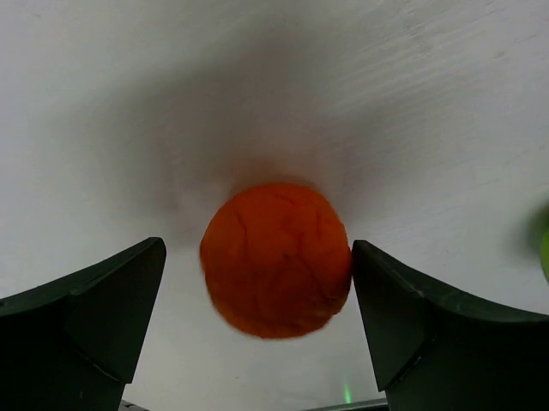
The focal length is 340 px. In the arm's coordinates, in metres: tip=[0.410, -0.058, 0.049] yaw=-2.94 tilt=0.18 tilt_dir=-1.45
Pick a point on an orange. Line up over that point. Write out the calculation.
Orange: at (275, 253)
Spot straight below the gripper: (255, 246)
Error right in the picture ≈ 0.009 m
Error up in the picture ≈ 0.017 m (measured in the arm's xy plane; from this camera angle, the point appears below the landing spot)
Picture right, in the arm's axes = (cos(yaw), sin(yaw)) = (cos(-2.94), sin(-2.94)) = (-0.980, -0.200)
Picture up, in the arm's axes = (-sin(yaw), cos(yaw)) = (0.200, -0.980)
Move = error right · picture right + error up · picture up = 0.009 · (-0.980, -0.200) + 0.017 · (0.200, -0.980) = (-0.005, -0.018) m
Target = tip + move = (0.410, -0.058) + (-0.005, -0.018) = (0.405, -0.076) m
Distance to move = √((-0.005)² + (-0.018)²) = 0.019 m
Lined up to begin with (within 0.02 m)? 0.019 < 0.02, so yes
